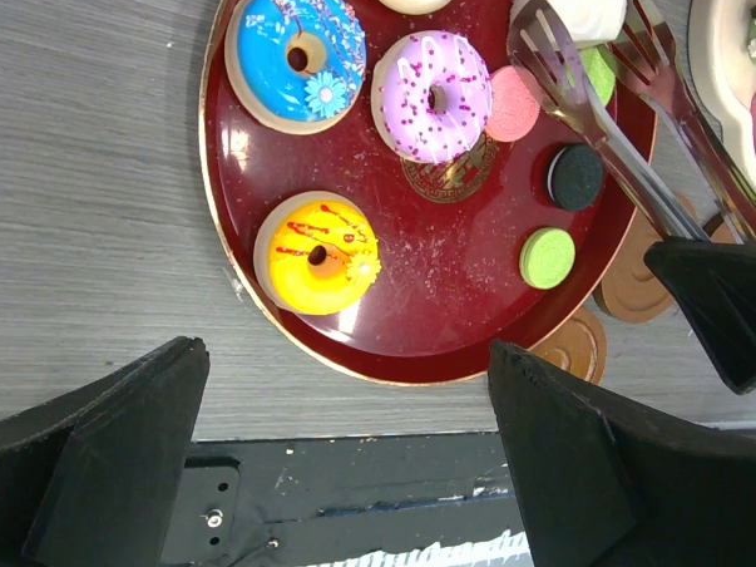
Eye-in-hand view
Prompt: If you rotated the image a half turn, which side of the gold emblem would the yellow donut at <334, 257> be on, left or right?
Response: right

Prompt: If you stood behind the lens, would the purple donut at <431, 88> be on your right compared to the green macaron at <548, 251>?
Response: no

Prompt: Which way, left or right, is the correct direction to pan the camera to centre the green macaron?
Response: right

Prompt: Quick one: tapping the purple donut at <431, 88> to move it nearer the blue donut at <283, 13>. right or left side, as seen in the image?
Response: right

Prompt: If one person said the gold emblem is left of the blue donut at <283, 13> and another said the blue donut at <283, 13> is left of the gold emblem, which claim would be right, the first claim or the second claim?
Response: the second claim

